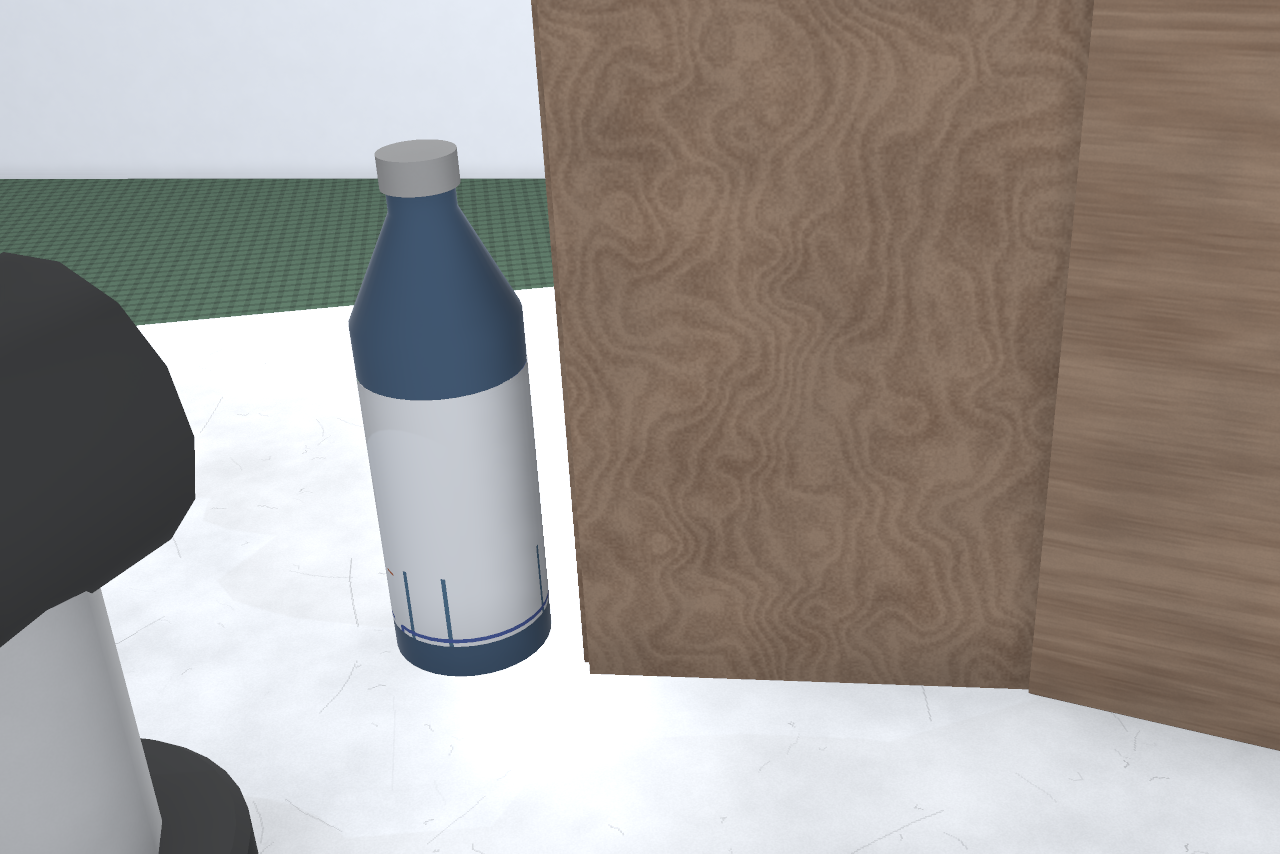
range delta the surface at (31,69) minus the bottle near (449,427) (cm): 309.4
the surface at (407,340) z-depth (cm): 51.5
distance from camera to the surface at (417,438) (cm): 53.2
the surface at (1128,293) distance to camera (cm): 46.5
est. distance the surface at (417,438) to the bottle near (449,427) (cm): 1.3
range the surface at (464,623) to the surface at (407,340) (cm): 12.5
